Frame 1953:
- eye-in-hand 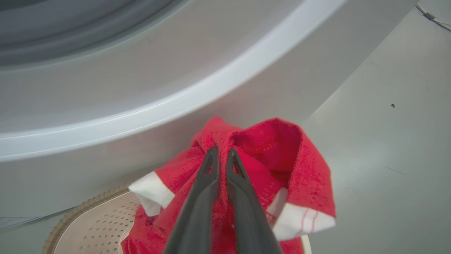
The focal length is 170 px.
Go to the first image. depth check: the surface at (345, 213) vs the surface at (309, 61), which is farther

The surface at (345, 213)

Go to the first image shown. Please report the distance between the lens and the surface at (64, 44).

10.7 centimetres

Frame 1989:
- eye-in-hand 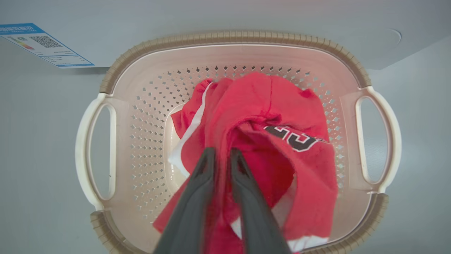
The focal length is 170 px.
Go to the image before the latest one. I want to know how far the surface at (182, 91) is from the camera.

16.3 centimetres

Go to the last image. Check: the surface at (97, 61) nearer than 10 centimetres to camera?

Nope

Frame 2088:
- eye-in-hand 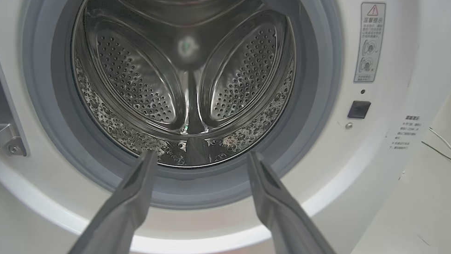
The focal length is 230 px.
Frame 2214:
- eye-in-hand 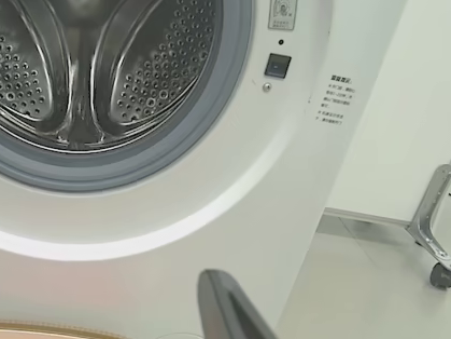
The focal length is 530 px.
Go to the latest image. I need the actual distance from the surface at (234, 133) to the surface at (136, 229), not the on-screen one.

14.3 centimetres

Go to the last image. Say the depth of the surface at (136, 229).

56.7 centimetres

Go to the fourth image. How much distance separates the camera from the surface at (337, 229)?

137.0 centimetres

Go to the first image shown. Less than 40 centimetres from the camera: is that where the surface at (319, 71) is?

Yep

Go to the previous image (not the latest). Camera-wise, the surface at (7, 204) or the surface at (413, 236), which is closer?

The surface at (7, 204)

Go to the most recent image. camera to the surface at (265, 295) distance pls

63.5 centimetres

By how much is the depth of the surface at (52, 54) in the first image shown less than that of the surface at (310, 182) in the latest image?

47.9 centimetres

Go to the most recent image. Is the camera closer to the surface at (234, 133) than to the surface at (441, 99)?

Yep

